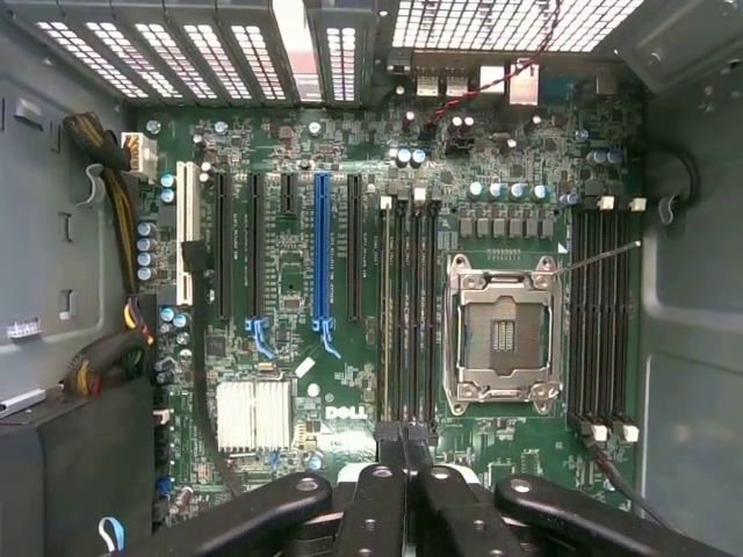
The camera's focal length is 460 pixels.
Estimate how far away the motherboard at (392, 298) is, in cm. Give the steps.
Physical span: about 30.7 cm
Endpoints: (160, 306), (638, 290)
Span in the image = sqrt((638 - 160)^2 + (306 - 290)^2) = 478 px
Distance = focal length * physical span / span in the image = 460 * 30.7 / 478 = 29.5 cm
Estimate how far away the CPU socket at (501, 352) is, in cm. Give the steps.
Physical span: about 8.3 cm
Endpoints: (501, 401), (503, 270)
Span in the image = sqrt((503 - 501)^2 + (401 - 270)^2) = 131 px
Distance = focal length * physical span / span in the image = 460 * 8.3 / 131 = 29.1 cm
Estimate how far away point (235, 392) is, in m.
0.28
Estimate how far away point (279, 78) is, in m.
0.24
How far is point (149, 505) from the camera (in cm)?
25.9
